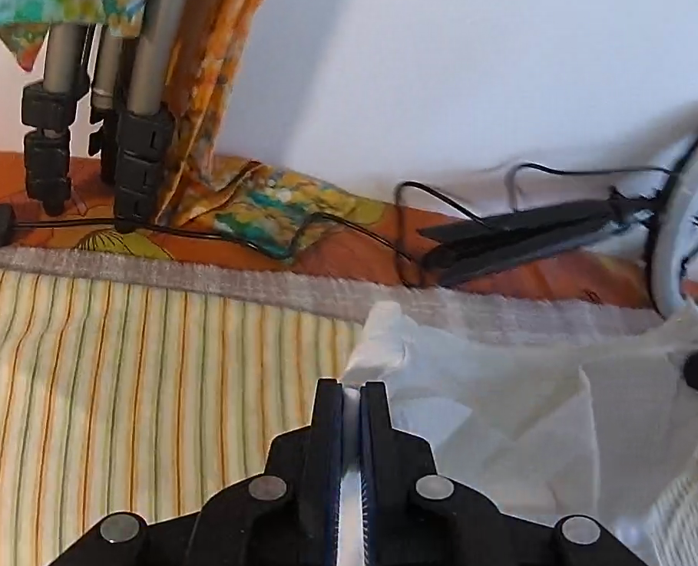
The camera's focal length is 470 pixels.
### How far is the point at column 136, row 74 from where the picture was taken in centimeters?
approx. 17.0 cm

### What distance separates the point at column 502, row 123 from the camera in centimeters?
approx. 30.0 cm

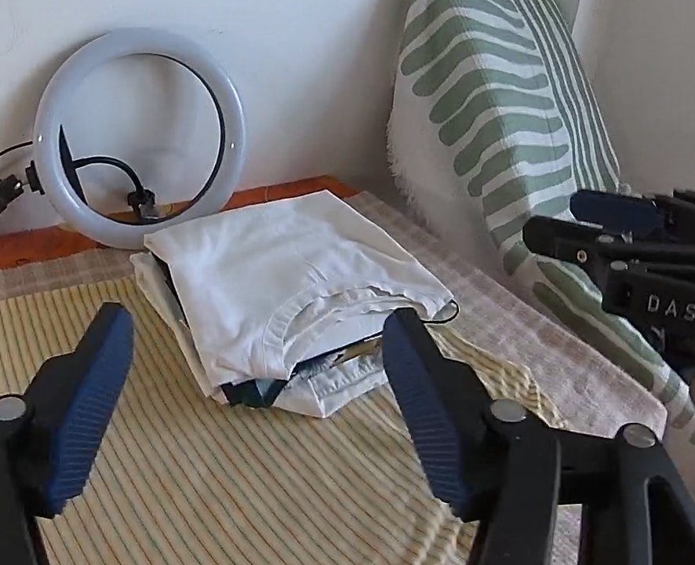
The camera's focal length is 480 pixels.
### How far is the point at column 554, row 173 from where the picture was taken in centimeters?
approx. 79.5 cm

### What distance separates the point at column 45, row 352 from the camera in centimeters?
approx. 35.6 cm

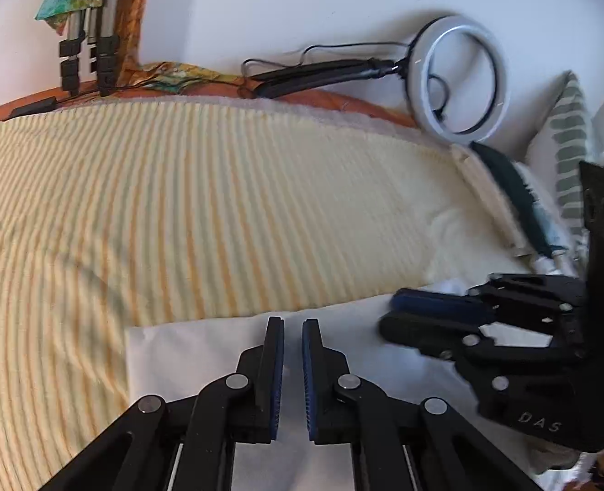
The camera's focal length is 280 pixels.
### How far is the point at column 131, row 358 from where the picture was taken in centimeters?
approx. 10.6 cm

### What distance separates the point at column 362, row 316 from the camera in centimeters?
approx. 15.7 cm

